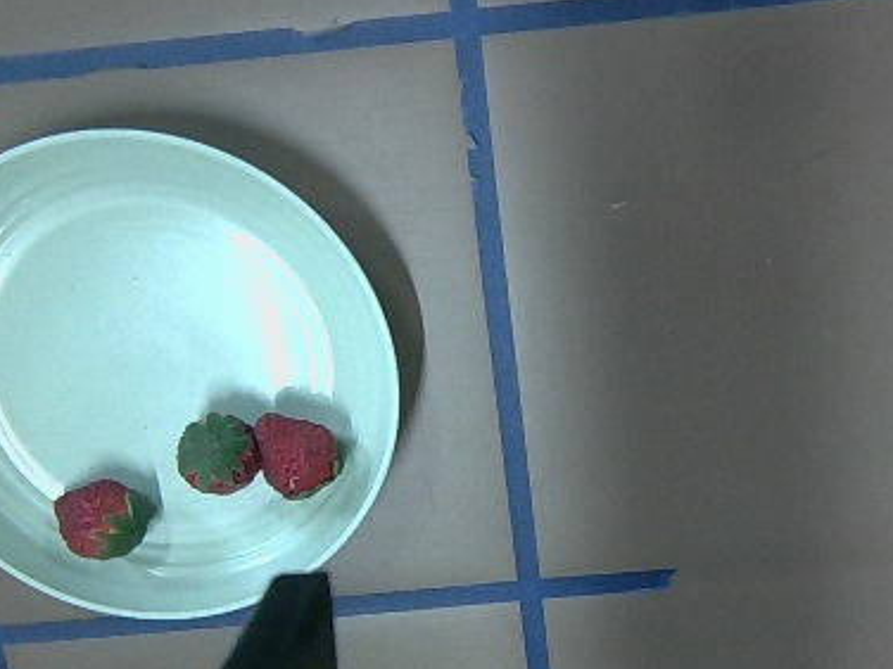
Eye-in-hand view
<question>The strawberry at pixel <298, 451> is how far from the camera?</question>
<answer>Roughly 425 millimeters</answer>
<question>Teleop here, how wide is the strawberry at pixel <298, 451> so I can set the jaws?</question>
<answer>Roughly 29 millimeters</answer>
